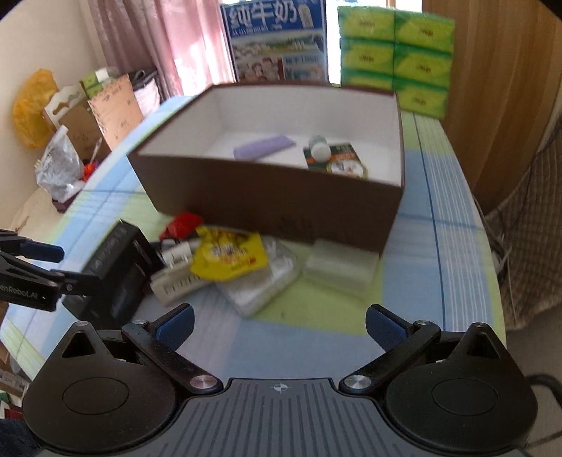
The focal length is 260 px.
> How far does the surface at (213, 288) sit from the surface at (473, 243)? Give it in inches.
13.8 inches
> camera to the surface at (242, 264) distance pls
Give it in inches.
10.5 inches
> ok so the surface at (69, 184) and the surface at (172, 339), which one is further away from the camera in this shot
the surface at (69, 184)
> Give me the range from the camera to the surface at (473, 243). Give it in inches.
11.5 inches
